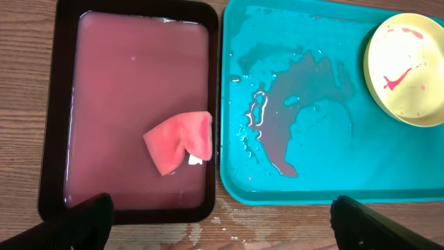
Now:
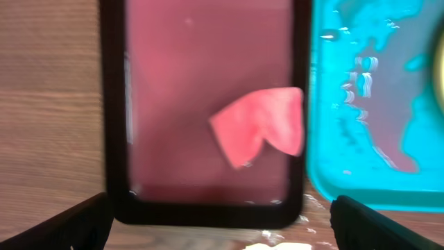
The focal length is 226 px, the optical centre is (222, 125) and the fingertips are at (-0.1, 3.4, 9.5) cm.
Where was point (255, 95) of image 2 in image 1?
[178, 117]
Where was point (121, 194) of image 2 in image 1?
[55, 203]
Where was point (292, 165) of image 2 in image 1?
[206, 172]
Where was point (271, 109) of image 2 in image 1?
[189, 127]
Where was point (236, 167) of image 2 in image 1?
[163, 174]
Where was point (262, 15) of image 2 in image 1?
[187, 59]
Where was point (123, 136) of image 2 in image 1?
[64, 150]
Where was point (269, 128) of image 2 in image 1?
[188, 140]
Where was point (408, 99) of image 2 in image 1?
[287, 124]
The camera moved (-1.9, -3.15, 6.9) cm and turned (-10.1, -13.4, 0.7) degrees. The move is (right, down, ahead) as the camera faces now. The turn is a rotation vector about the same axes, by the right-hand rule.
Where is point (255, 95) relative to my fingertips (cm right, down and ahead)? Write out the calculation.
In image 1: (178, 117)
Lens distortion: small
Without the rotation = (178, 117) rotated by (10.1, 13.4, -0.7) degrees = (231, 77)
Shift in x = 231 - 255 = -24 px
Pixels from centre = 231 - 222 = 9 px
Depth = (focal length * move right - pixels from centre * move ahead) / shift = (226 * (-1.9) - 9 * 6.9) / (-24) = (-429.4 - 62.1) / (-24) = -491.5 / (-24) = 20.5 cm
Right of the camera = (x - centre x) * depth / focal length = (255 - 222) * 20.5 / 226 = 3.0 cm
Down from the camera = (y - centre y) * depth / focal length = (95 - 125) * 20.5 / 226 = -2.7 cm
From the fingertips = (right, down, depth) - fingertips = (3.0, -2.7, 20.5) - (-0.1, 3.4, 9.5) = (3.1, -6.1, 11.0) cm
Between the fingers? no
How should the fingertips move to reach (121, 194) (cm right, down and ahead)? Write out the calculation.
In image 1: (55, 203)
Lens distortion: small
Without the rotation = (55, 203) rotated by (10.1, 13.4, -0.7) degrees = (131, 155)
Shift in y = 155 - 194 = -39 px
Pixels from centre = 155 - 125 = 30 px
Depth = (focal length * move down - pixels from centre * move ahead) / shift = (226 * (-3.15) - 30 * 6.9) / (-39) = (-711.9 - 207) / (-39) = -918.9 / (-39) = 23.6 cm
Right of the camera = (x - centre x) * depth / focal length = (121 - 222) * 23.6 / 226 = -10.5 cm
Down from the camera = (y - centre y) * depth / focal length = (194 - 125) * 23.6 / 226 = 7.2 cm
From the fingertips = (right, down, depth) - fingertips = (-10.5, 7.2, 23.6) - (-0.1, 3.4, 9.5) = (-10.4, 3.8, 14.1) cm
Between the fingers? no
